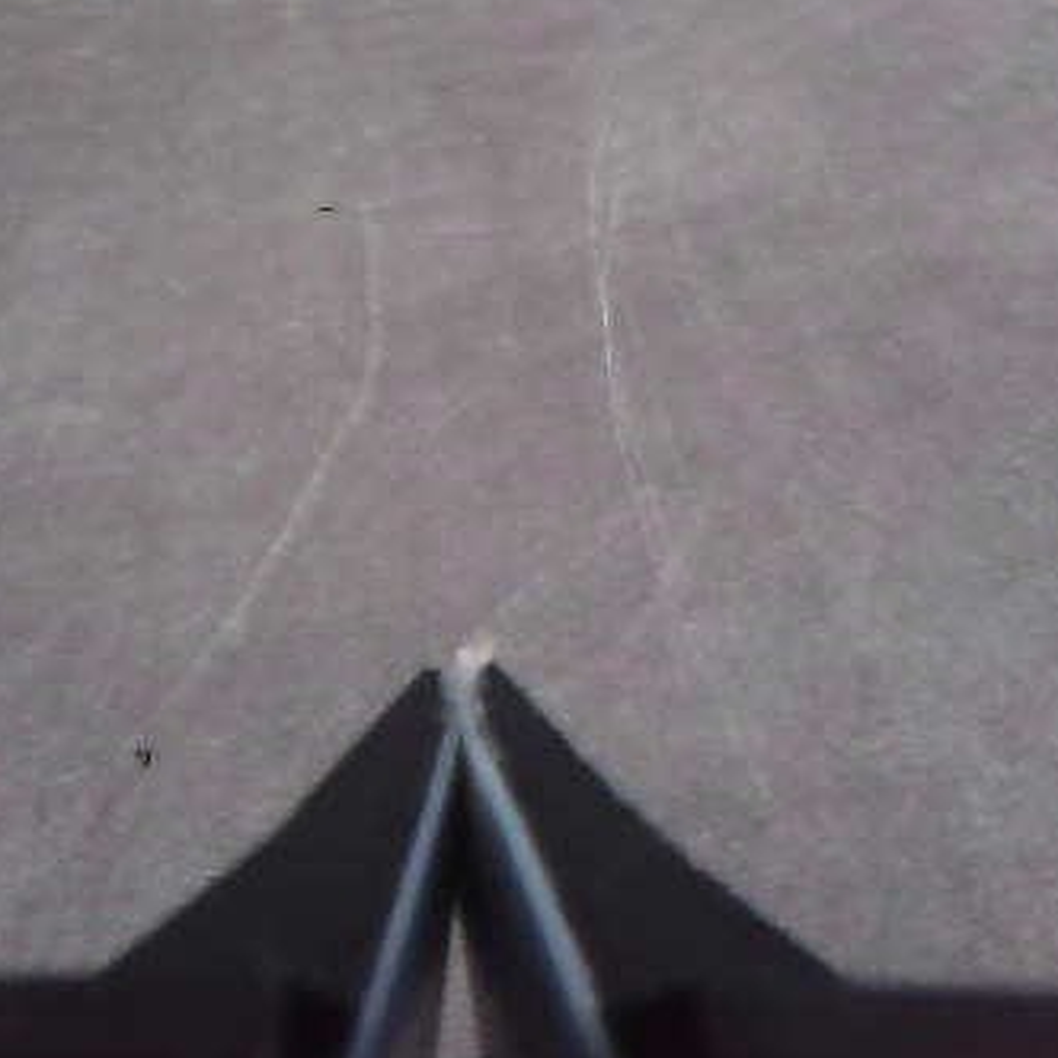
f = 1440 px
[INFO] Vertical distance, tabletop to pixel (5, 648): 0.0 cm
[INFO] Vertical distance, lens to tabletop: 21.2 cm
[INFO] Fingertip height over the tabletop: 11.7 cm
